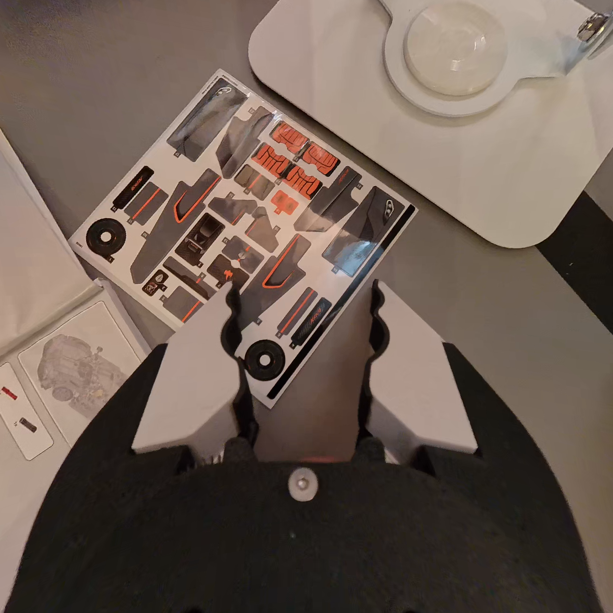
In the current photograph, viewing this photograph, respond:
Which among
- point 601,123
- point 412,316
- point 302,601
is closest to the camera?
point 302,601

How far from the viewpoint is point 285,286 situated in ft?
0.51

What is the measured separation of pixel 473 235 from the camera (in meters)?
0.16

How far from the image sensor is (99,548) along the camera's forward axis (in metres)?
0.04

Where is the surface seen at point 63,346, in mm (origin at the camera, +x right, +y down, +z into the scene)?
(-143, 24, 151)

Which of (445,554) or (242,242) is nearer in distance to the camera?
(445,554)

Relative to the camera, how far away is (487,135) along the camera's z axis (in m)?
0.16

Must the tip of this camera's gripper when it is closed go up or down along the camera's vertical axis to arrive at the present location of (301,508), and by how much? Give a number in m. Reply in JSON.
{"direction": "down", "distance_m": 0.051}

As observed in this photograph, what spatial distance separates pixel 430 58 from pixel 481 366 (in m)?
0.19

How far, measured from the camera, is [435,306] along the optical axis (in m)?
0.15

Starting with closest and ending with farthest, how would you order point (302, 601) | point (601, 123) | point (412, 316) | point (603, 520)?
point (302, 601), point (412, 316), point (603, 520), point (601, 123)

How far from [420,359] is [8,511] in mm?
226

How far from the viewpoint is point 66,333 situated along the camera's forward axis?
0.15 m

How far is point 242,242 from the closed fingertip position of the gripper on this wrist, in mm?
47

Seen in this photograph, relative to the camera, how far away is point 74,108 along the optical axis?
0.550ft

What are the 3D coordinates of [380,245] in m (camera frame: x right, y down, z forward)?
(0.045, -0.038, 0.158)

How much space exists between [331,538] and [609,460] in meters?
0.20

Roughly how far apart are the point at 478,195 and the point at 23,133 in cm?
29.3

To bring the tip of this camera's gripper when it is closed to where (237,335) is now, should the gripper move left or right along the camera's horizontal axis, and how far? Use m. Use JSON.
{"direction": "left", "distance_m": 0.029}

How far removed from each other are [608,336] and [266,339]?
201mm

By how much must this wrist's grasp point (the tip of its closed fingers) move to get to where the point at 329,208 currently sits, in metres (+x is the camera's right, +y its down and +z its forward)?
(0.014, -0.046, 0.008)

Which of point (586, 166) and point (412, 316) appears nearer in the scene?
point (412, 316)

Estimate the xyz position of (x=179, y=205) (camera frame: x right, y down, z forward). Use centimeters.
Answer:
(-7.9, -6.3, 16.0)

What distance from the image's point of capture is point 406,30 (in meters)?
0.17

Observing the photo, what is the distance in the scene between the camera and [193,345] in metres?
0.09

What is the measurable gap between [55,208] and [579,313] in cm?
32.6

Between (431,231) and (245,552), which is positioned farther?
(431,231)
